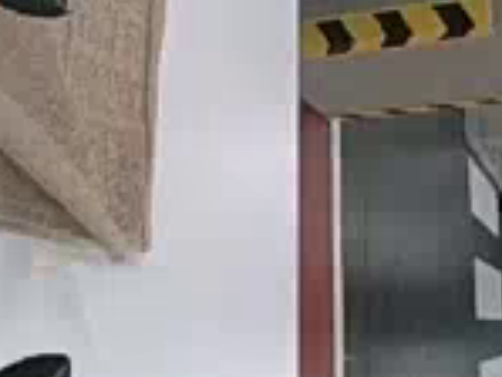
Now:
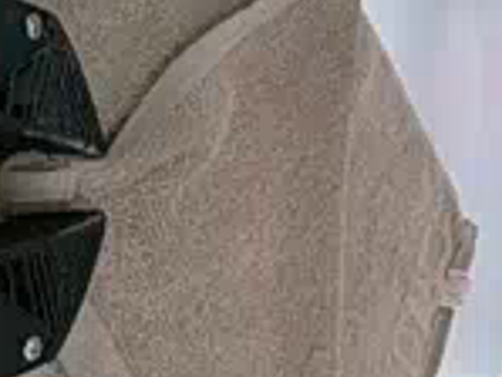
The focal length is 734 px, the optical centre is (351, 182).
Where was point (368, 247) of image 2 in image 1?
out of view
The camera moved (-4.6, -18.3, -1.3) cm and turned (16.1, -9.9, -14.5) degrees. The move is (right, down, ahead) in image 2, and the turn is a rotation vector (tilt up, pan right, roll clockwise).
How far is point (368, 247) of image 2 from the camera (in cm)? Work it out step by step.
Match in image 1: out of view, so can't triangulate
Depth ≈ 38.7 cm
